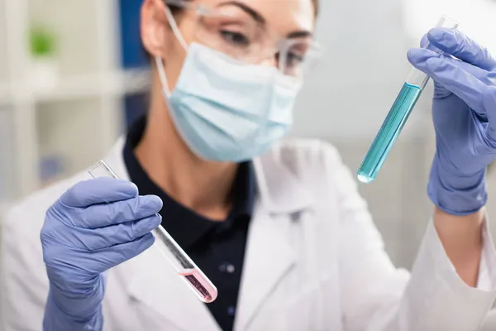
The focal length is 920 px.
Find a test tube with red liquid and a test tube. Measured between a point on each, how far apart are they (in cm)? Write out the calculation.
Test tube with red liquid: pixel (171, 250), depth ≈ 75.9 cm
Test tube: pixel (397, 118), depth ≈ 73.7 cm
Difference across the image ≈ 21.1 cm
Depth difference = 75.9 − 73.7 = 2.2 cm
Distance = √(difference across the image² + depth difference²) = √(21.1² + 2.2²) = 21.2 cm
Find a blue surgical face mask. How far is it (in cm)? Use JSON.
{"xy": [228, 103], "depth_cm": 91.2}
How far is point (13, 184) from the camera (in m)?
1.327
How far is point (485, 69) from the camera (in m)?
0.739
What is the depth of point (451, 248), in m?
0.822
